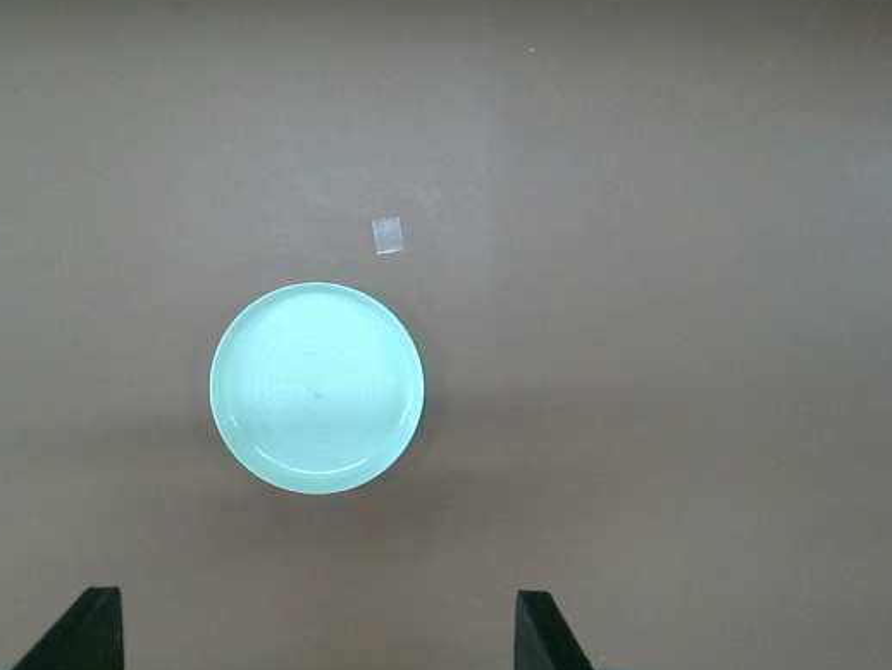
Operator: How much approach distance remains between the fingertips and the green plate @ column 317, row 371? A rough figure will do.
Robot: roughly 17 inches
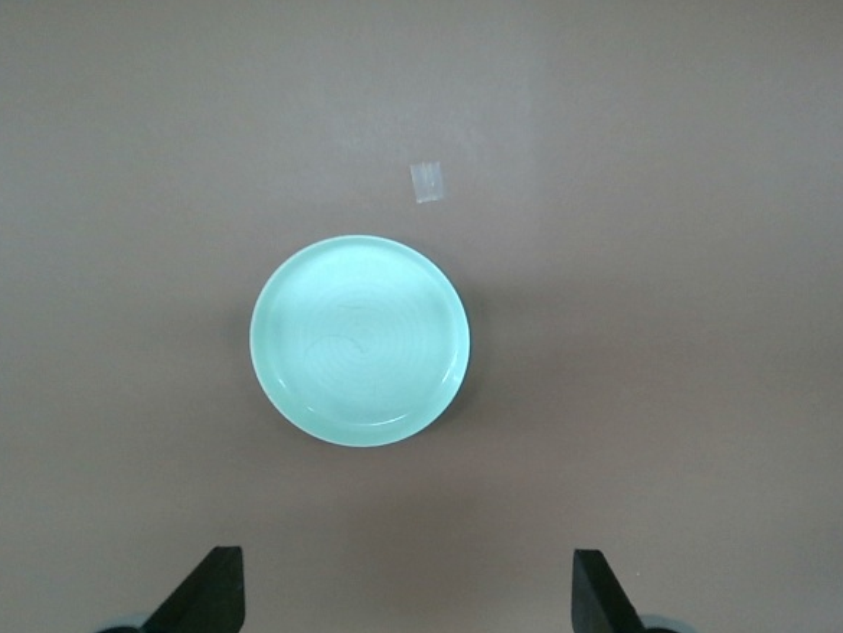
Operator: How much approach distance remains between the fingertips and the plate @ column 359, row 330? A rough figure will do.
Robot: roughly 13 inches
